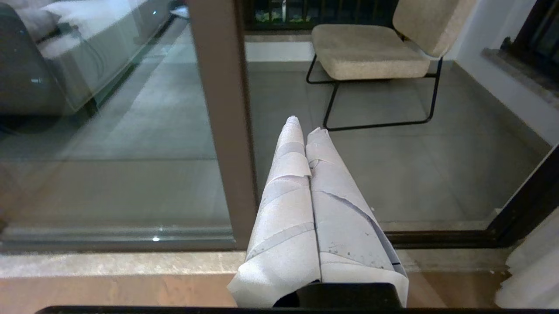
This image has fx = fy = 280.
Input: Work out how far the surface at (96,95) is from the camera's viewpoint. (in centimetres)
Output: Looks like 159.2 cm.
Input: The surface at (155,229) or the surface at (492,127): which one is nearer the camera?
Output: Closer: the surface at (155,229)
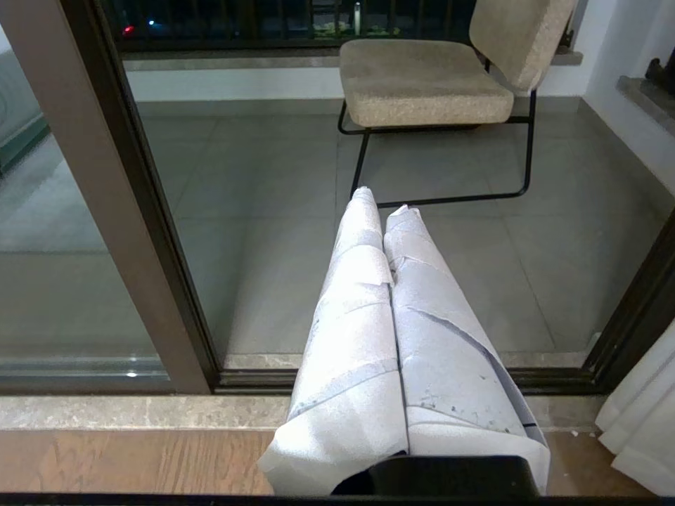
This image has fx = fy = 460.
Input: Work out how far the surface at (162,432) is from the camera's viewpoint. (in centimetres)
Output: Looks like 100.3 cm.
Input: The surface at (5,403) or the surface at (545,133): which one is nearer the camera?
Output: Closer: the surface at (5,403)
